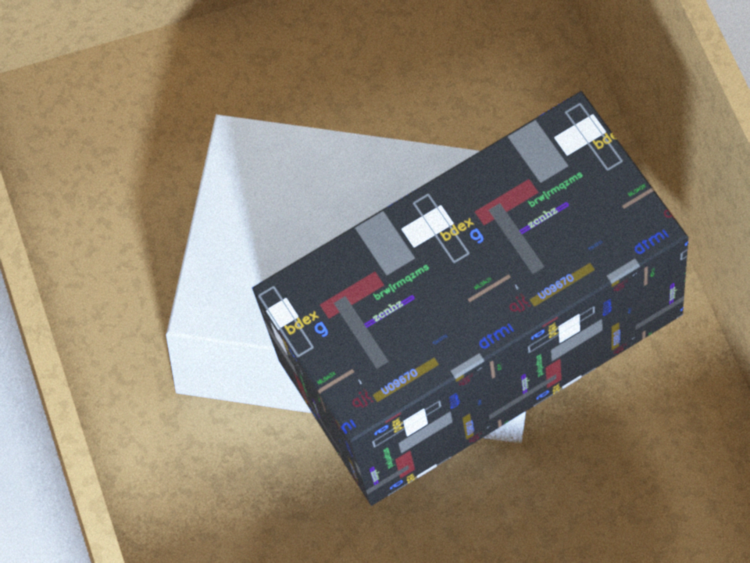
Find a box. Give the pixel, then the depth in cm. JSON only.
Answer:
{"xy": [476, 296], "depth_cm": 80.7}

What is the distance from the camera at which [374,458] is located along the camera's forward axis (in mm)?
819

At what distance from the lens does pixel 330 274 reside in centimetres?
81.5

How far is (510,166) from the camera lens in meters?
0.823

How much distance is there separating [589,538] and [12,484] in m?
0.212

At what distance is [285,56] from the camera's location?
3.266 feet

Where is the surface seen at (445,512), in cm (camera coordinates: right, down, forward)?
(2.6, 8.4, 90.3)

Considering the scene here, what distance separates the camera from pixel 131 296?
3.099 feet

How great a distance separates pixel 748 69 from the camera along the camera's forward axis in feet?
3.267

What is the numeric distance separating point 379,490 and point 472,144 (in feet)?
0.597

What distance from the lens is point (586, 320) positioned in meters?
0.822

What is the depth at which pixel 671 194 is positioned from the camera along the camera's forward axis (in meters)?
0.949

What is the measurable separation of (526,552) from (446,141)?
0.575 ft

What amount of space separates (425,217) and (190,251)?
11.5 centimetres

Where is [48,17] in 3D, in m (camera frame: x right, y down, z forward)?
(-0.128, -0.103, 0.971)

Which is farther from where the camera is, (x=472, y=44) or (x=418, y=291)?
(x=472, y=44)

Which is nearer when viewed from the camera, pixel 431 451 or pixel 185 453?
pixel 431 451
